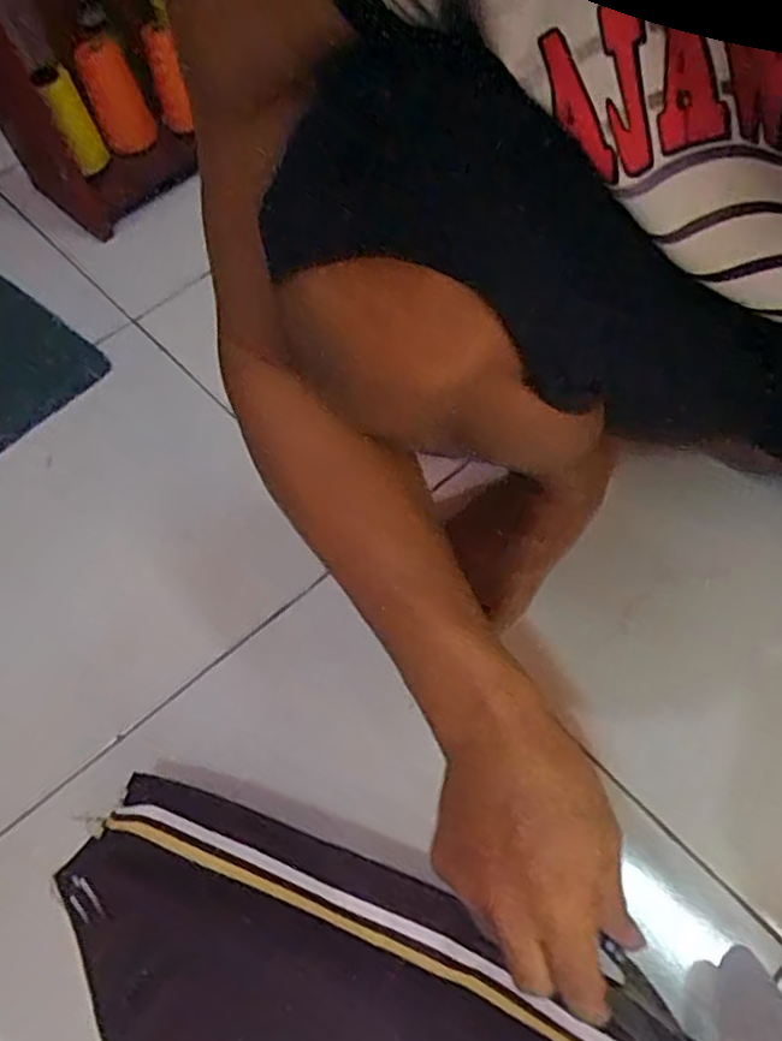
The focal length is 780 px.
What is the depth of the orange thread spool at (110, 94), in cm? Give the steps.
Endpoints: (86, 36), (139, 154)
Actual size ≈ 14.5 cm
Apparent size = sqrt((139 - 86)^2 + (154 - 36)^2) = 129 px
Depth = focal length * actual size / apparent size = 780 * 14.5 / 129 = 87.7 cm
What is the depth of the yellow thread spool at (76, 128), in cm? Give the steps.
Endpoints: (45, 66), (100, 173)
Actual size ≈ 13.0 cm
Apparent size = sqrt((100 - 45)^2 + (173 - 66)^2) = 120 px
Depth = focal length * actual size / apparent size = 780 * 13.0 / 120 = 84.5 cm
